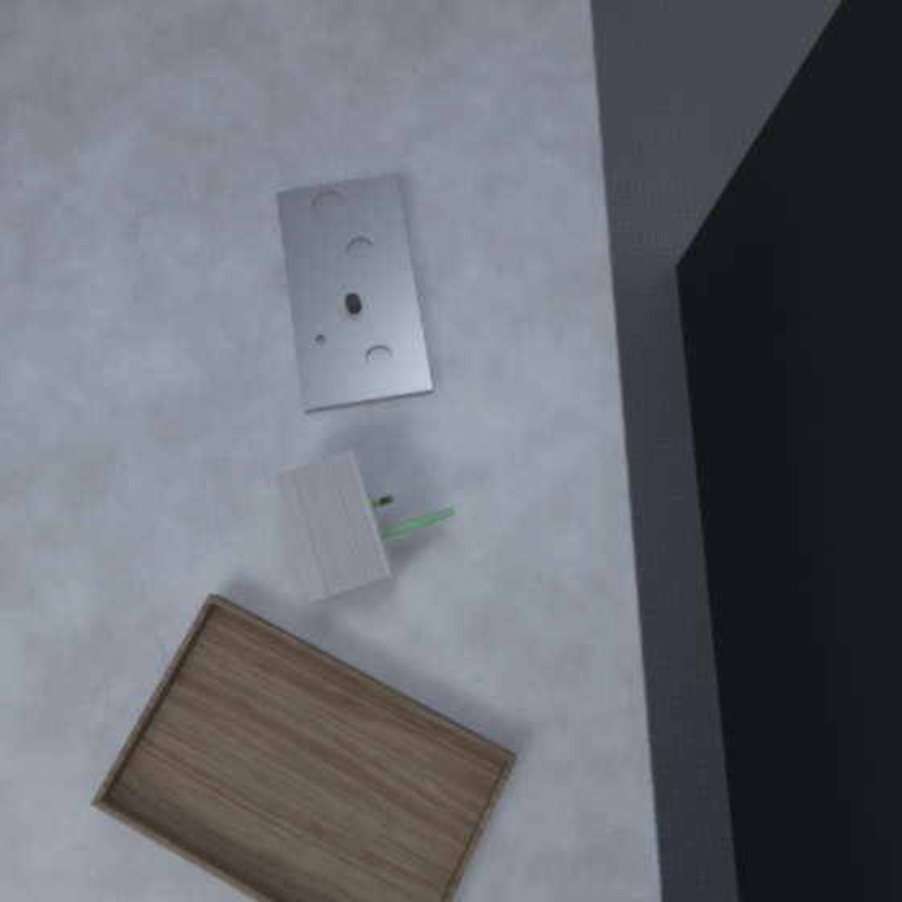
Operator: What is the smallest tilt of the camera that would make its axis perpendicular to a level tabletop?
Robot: 12 degrees.
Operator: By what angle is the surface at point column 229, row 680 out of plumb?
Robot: 90 degrees.
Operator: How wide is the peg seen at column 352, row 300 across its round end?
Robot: 0.01 m.
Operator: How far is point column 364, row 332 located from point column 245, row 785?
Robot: 0.32 m.
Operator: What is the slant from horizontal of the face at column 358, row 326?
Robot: 0 degrees.
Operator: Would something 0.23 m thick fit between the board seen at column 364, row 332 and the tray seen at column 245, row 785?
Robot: Nope.
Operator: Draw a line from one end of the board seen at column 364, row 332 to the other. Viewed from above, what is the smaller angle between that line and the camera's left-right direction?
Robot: 81 degrees.
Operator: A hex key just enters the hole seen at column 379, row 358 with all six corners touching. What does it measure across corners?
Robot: 0.02 m.
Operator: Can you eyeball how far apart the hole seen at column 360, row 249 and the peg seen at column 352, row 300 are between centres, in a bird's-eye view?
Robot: 0.05 m.
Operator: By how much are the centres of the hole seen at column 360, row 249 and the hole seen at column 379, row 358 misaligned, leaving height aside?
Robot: 0.09 m.
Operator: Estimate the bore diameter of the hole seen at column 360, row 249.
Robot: 0.02 m.
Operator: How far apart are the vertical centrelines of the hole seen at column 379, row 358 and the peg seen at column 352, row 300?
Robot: 0.04 m.
